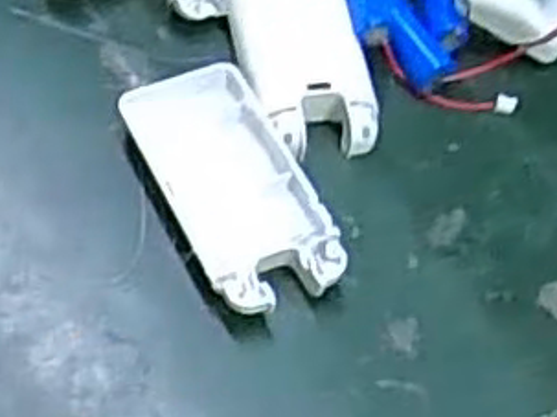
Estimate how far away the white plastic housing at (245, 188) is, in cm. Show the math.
Opposite edges: (192, 70), (314, 298)
Physical size ~ 8.6 cm
Size in pixels = sqrt((314 - 192)**2 + (298 - 70)**2) = 259 px
Focal length ~ 1140 px
Distance = focal length * physical size / size in pixels = 1140 * 8.6 / 259 = 37.9 cm
